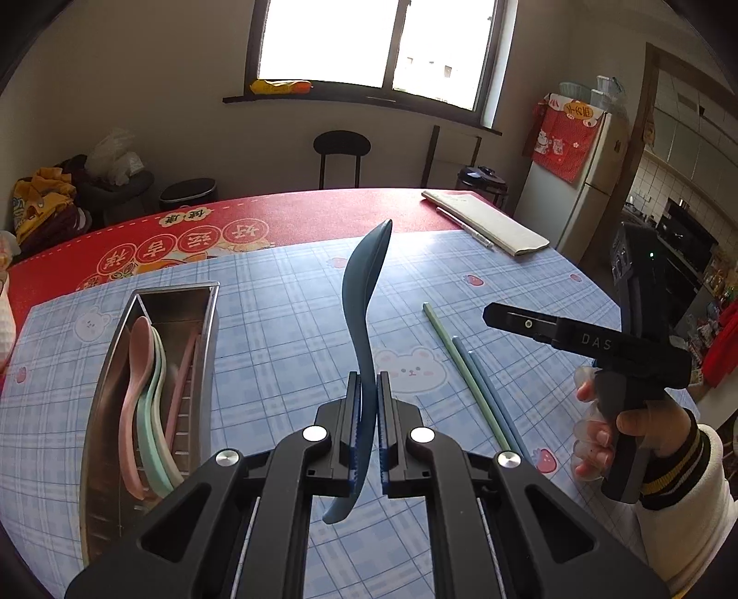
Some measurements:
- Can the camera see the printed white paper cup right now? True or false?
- false
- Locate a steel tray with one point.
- (x=210, y=323)
